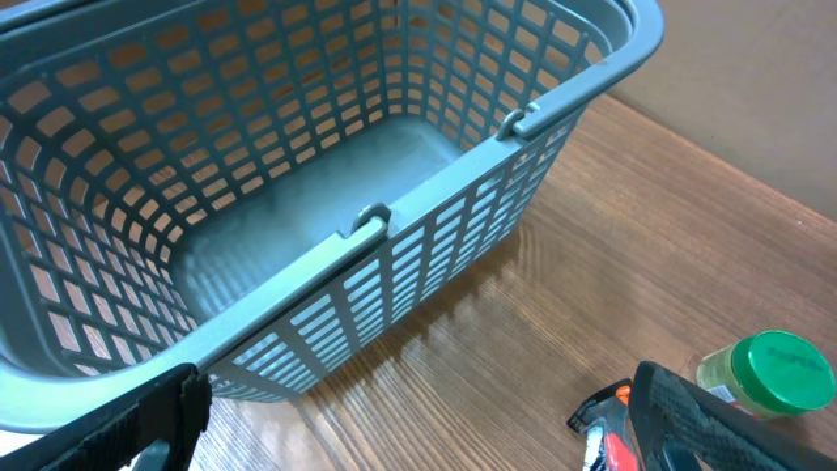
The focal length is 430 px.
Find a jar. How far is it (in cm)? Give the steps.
Pixel: (768, 373)
Endpoints: (754, 335), (775, 416)
Apparent size = √((775 - 754)² + (416 - 335)²) = 84 px
True size ≈ 6.7 cm
Distance = focal length · true size / apparent size = 430 · 6.7 / 84 = 34.3 cm
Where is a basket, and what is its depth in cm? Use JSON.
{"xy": [277, 156], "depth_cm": 48.9}
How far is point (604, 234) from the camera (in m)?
0.52
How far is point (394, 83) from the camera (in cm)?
52.8
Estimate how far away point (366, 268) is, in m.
0.26
